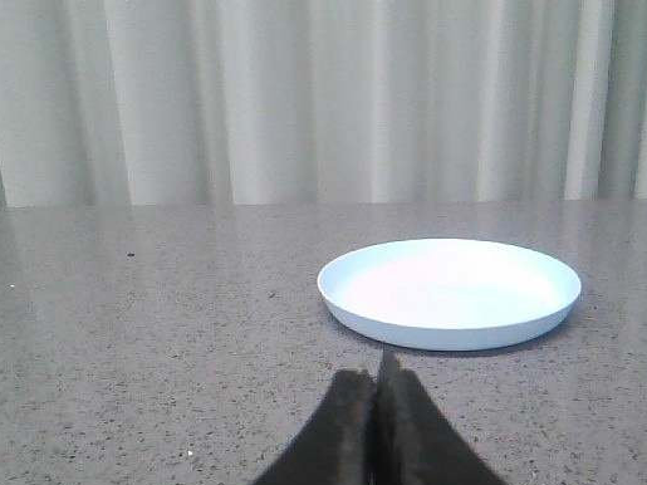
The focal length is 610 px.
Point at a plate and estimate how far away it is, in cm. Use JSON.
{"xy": [422, 294], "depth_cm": 46.7}
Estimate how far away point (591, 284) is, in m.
0.48
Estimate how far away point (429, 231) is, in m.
0.64
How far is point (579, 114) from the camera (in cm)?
74.0
